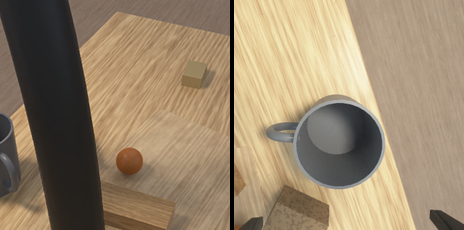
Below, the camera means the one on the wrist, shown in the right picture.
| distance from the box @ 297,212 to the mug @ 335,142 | 10 cm |
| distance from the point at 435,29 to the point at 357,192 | 102 cm |
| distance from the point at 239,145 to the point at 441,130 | 108 cm |
